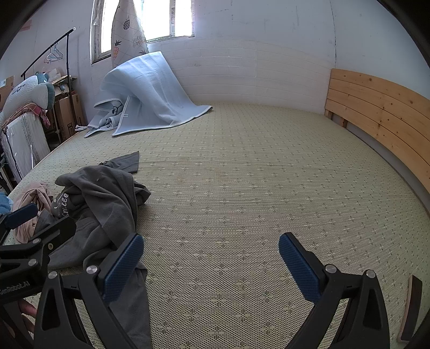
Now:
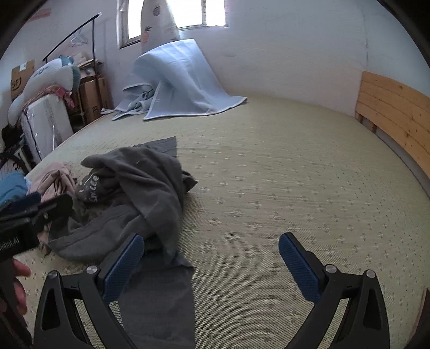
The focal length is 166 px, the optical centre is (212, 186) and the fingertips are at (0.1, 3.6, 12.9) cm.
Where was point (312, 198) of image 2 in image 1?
[265, 199]
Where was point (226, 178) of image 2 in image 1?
[180, 187]
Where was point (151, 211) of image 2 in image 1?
[106, 221]
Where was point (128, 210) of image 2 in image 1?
[91, 222]
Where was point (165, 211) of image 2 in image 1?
[118, 221]
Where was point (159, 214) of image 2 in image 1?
[113, 224]
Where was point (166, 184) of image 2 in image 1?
[120, 197]
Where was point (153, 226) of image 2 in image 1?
[109, 235]
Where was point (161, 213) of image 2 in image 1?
[115, 223]
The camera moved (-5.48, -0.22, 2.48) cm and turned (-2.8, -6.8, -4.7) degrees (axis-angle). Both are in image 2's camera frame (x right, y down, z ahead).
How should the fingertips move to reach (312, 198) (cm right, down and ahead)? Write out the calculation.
In image 1: (265, 199)
Lens distortion: too large to triangulate
Estimated depth ≈ 28.8 cm
Right of the camera ≈ 19.9 cm
Down from the camera ≈ 2.4 cm
From the fingertips = (right, down, depth) - fingertips = (19.9, 2.4, 28.8) - (0.1, 3.6, 12.9) = (19.8, -1.2, 15.9) cm
Is that point where the fingertips would close? no
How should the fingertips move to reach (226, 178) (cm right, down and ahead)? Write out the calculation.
In image 1: (180, 187)
Lens distortion: small
Corrected for the turn = (180, 187) rotated by (2.8, 6.8, 4.7) degrees = (200, 177)
Parallax in x = 200 - 226 = -26 px
Pixels from centre = 200 - 212 = -12 px
Depth = (focal length · move right - pixels from centre · move ahead) / parallax = (166 · (-5.48) - (-12) · 2.48) / (-26) = (-909.68 - (-29.76)) / (-26) = -879.92 / (-26) = 33.8 cm
Right of the camera = (x - centre x) · depth / focal length = (226 - 212) · 33.8 / 166 = 2.9 cm
Down from the camera = (y - centre y) · depth / focal length = (178 - 186) · 33.8 / 166 = -1.6 cm
From the fingertips = (right, down, depth) - fingertips = (2.9, -1.6, 33.8) - (0.1, 3.6, 12.9) = (2.8, -5.2, 20.9) cm
Is that point where the fingertips would close? no
